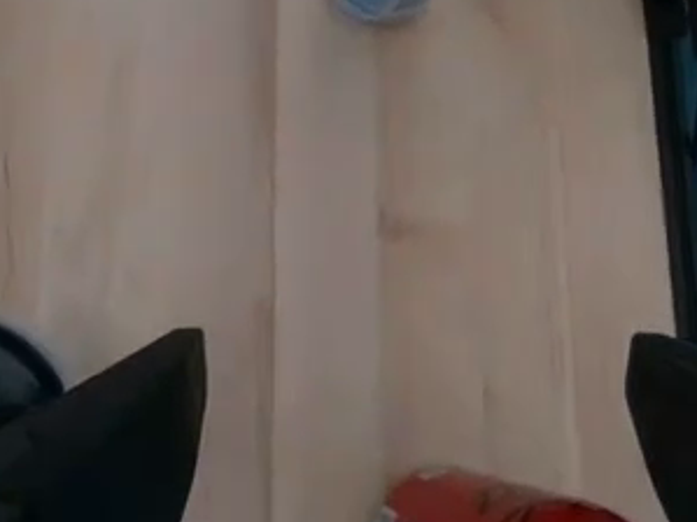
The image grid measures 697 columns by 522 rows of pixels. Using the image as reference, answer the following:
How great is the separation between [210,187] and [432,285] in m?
0.106

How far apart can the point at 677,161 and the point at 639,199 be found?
3.2 centimetres

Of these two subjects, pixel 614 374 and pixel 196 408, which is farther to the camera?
pixel 614 374

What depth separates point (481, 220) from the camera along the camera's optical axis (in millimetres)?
349

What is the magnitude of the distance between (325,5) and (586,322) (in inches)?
7.56

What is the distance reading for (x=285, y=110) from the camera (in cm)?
33.3

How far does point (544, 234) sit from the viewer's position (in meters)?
0.356

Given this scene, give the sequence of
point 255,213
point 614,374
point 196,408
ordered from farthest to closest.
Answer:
point 614,374 → point 255,213 → point 196,408

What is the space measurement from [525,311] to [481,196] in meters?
0.057

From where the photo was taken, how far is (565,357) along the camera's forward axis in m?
0.348

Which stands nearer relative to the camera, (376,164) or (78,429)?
(78,429)

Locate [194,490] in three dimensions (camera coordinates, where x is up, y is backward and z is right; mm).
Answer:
(-89, -297, -60)

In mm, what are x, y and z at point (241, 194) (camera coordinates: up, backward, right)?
(28, -321, -45)

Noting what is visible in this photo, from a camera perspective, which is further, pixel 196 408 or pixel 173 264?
pixel 173 264

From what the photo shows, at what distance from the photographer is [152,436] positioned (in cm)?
8.4

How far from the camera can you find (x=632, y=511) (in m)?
0.343

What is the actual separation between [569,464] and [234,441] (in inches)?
5.94

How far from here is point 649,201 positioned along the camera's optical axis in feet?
1.231

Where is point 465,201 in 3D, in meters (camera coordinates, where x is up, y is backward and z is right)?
(0.028, -0.348, 0.054)

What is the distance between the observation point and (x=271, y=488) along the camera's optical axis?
304 millimetres

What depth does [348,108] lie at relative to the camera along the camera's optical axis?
1.119 feet

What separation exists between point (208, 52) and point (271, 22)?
0.107ft

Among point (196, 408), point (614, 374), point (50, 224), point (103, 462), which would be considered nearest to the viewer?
point (103, 462)
